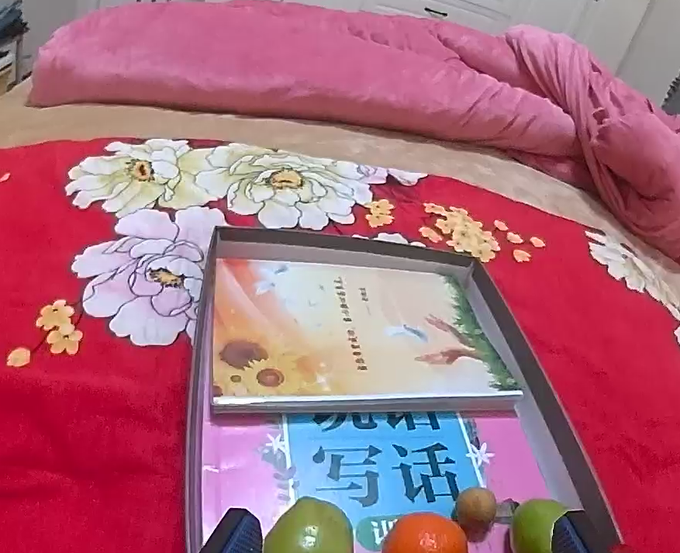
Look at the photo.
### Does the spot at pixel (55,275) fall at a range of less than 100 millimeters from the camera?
no

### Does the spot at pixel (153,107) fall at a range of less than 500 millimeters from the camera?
no

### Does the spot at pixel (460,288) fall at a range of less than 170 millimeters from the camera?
no

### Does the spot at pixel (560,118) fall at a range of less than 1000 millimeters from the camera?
yes

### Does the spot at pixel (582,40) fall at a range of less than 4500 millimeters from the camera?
yes

